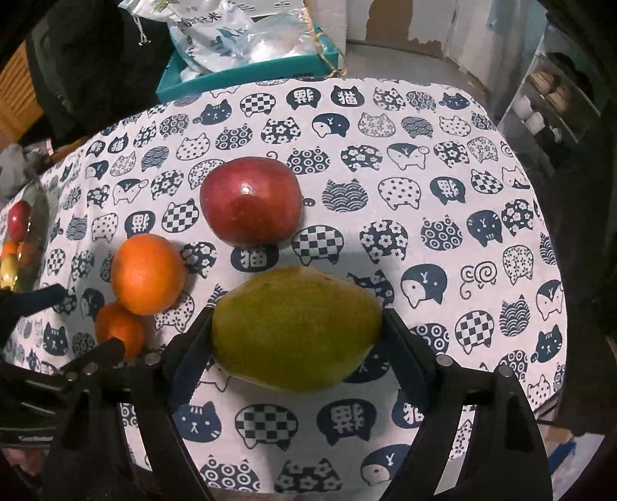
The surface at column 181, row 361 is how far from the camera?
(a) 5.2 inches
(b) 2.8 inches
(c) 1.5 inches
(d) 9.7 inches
(b) 2.8 inches
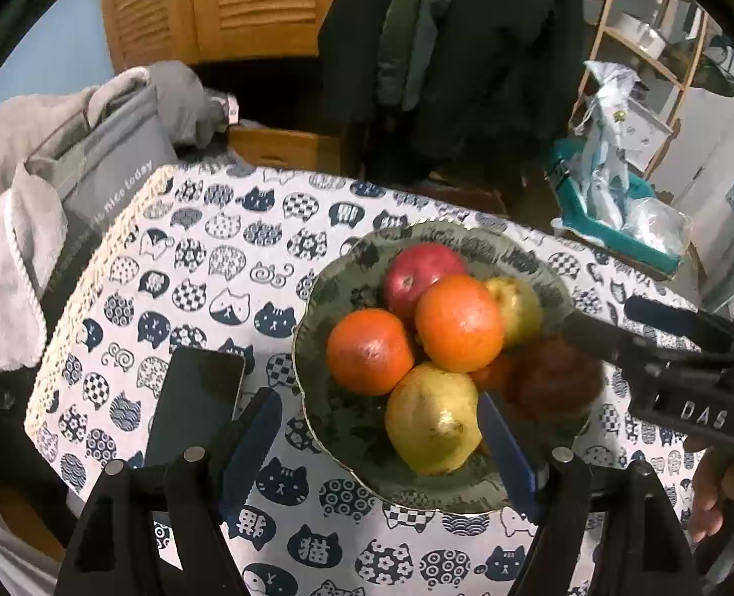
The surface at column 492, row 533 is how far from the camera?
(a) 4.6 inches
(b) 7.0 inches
(b) 7.0 inches
